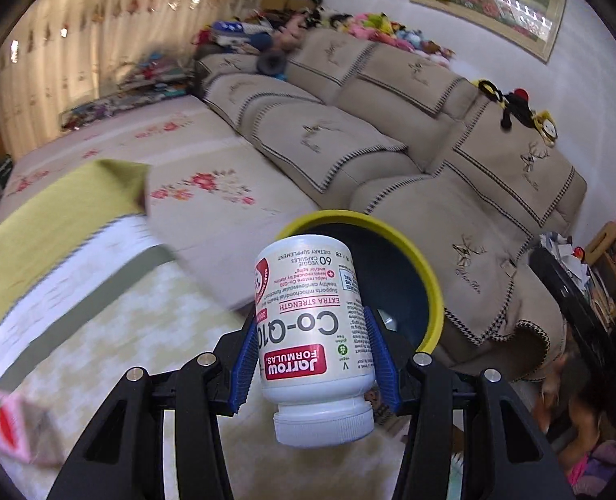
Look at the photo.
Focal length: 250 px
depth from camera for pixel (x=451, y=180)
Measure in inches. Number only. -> 39.9
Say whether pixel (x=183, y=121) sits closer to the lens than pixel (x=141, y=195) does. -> nope
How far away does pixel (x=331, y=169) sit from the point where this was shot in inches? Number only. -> 35.7
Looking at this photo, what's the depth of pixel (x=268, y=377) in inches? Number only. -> 3.1
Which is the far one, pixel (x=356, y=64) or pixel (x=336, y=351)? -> pixel (x=356, y=64)
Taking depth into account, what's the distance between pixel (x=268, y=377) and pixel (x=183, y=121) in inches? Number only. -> 70.8
